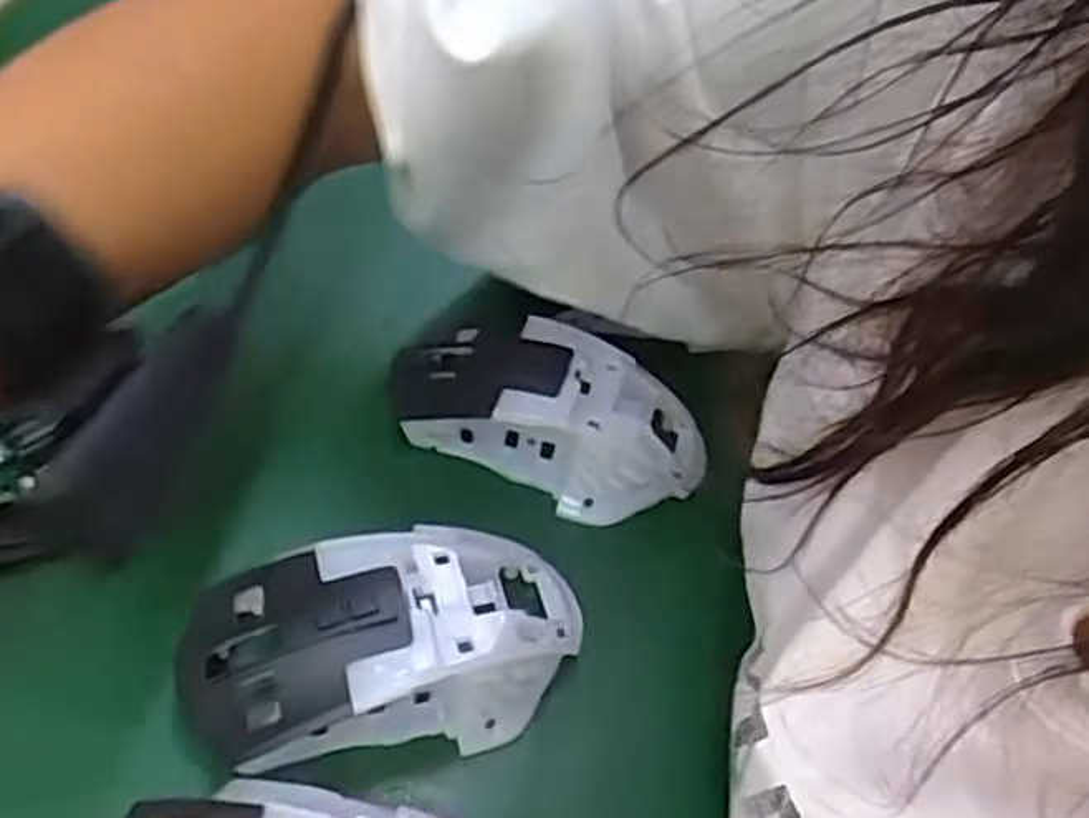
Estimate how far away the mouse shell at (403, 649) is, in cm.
27.5
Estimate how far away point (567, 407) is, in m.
0.323
